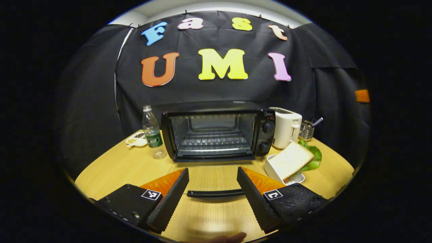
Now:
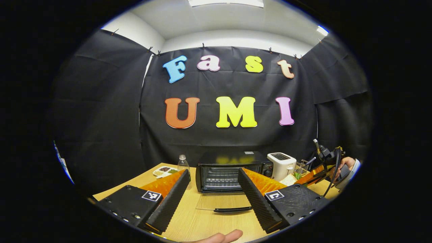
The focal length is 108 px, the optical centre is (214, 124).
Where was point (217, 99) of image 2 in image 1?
[199, 51]
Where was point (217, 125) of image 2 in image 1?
[200, 77]
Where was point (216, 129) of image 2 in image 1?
[199, 81]
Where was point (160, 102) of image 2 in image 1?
[136, 65]
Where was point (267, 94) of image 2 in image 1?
[258, 49]
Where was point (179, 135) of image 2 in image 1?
[157, 93]
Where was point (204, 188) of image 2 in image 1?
[178, 155]
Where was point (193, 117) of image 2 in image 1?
[172, 72]
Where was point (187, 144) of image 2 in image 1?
[166, 102]
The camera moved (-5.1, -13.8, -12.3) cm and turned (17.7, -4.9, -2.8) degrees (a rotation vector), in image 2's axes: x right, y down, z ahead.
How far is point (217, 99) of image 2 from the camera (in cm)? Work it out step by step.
Same point in image 1: (199, 51)
Lens distortion: too large to triangulate
Estimated depth ≈ 87.8 cm
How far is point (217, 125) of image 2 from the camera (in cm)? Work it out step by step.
Same point in image 1: (200, 77)
Lens distortion: too large to triangulate
Estimated depth ≈ 86.5 cm
